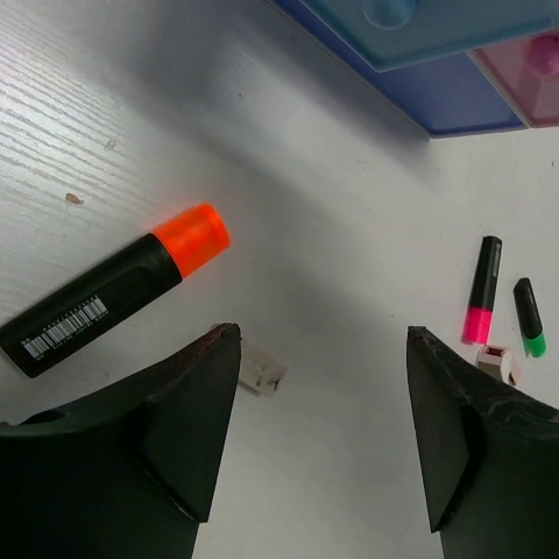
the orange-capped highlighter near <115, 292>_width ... 26 millimetres.
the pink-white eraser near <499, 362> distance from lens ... 452 millimetres.
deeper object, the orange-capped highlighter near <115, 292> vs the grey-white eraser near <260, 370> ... The grey-white eraser.
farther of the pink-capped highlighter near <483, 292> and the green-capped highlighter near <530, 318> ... The green-capped highlighter.
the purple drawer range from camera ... 308 millimetres.
